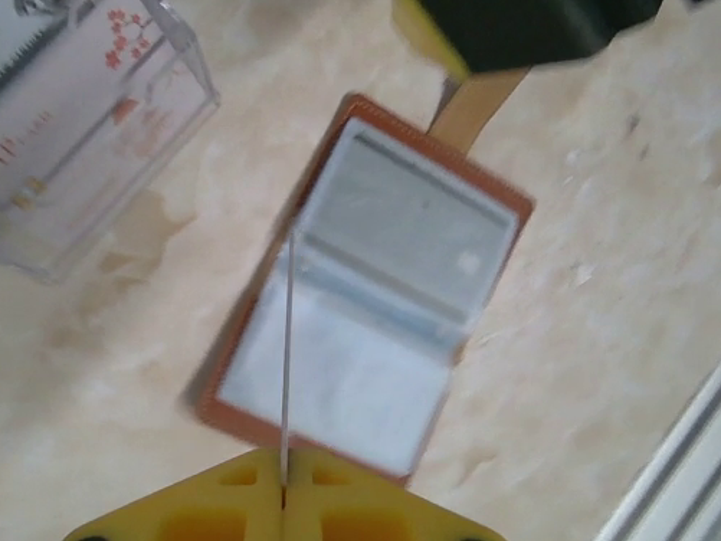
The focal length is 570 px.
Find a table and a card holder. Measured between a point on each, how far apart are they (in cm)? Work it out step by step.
Table: at (0, 396), depth ≈ 22.8 cm
Card holder: at (410, 233), depth ≈ 25.4 cm
Offset in the image plane ≈ 18.5 cm
Depth offset = 25.4 - 22.8 = 2.6 cm
Distance = sqrt(offset in the image plane^2 + depth offset^2) = sqrt(18.5^2 + 2.6^2) = 18.7 cm
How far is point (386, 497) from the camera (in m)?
0.074
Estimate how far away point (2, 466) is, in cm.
23.0
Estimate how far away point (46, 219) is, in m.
0.211
